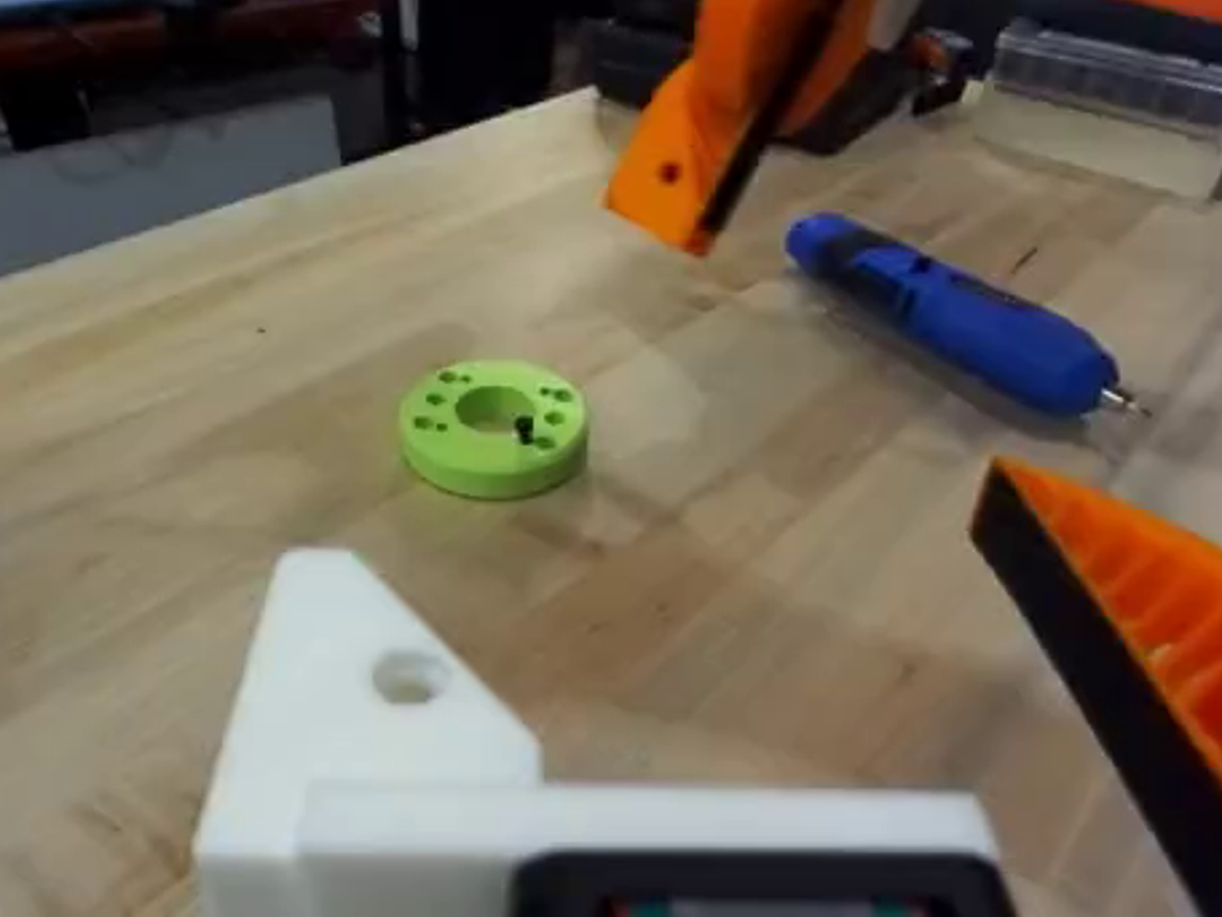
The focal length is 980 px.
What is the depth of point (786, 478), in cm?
45.9
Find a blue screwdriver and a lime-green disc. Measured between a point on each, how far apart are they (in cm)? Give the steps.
Blue screwdriver: pixel (1016, 344), depth ≈ 49.2 cm
Lime-green disc: pixel (475, 451), depth ≈ 43.7 cm
Gap across the image ≈ 27.5 cm
Depth gap = 49.2 - 43.7 = 5.5 cm
Total distance = sqrt(gap across the image^2 + depth gap^2) = sqrt(27.5^2 + 5.5^2) = 28.0 cm
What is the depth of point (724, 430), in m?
0.488
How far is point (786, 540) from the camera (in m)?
0.425
